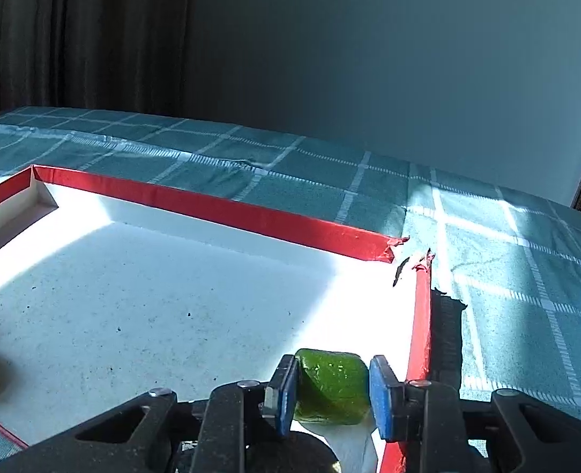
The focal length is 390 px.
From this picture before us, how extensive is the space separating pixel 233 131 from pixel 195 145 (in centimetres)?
8.0

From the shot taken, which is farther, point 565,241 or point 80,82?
point 80,82

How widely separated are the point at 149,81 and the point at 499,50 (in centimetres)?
102.8

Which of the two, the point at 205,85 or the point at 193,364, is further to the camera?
the point at 205,85

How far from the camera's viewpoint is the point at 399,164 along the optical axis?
1.700 feet

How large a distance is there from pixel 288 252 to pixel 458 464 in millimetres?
214

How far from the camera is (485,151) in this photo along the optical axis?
896mm

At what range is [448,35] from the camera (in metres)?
0.835

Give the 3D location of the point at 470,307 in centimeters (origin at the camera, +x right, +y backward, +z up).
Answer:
(12.3, -25.3, -4.8)

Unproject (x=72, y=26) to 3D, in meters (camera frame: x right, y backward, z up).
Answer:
(-0.586, -0.842, 0.559)

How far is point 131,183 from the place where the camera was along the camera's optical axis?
28.5 cm

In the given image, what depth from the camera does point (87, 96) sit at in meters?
0.952

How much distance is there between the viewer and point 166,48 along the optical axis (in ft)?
3.908

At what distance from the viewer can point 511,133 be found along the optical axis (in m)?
0.843

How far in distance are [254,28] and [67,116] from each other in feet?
2.331

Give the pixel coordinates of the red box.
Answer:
[230, 212]

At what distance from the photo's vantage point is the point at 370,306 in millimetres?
236

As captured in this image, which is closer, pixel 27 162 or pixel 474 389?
pixel 474 389
